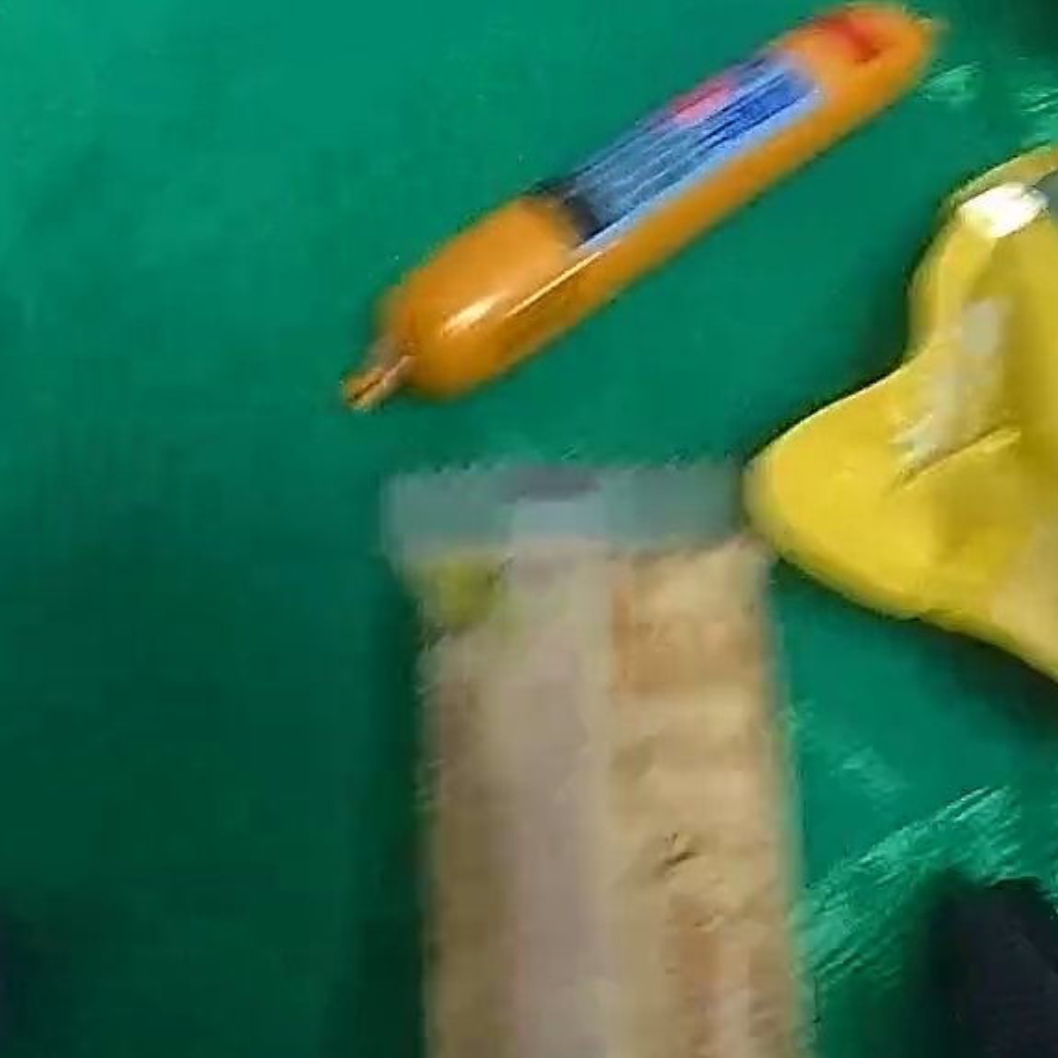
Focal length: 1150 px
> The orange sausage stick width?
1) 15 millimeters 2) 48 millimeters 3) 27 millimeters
1
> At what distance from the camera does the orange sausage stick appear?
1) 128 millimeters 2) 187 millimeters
1
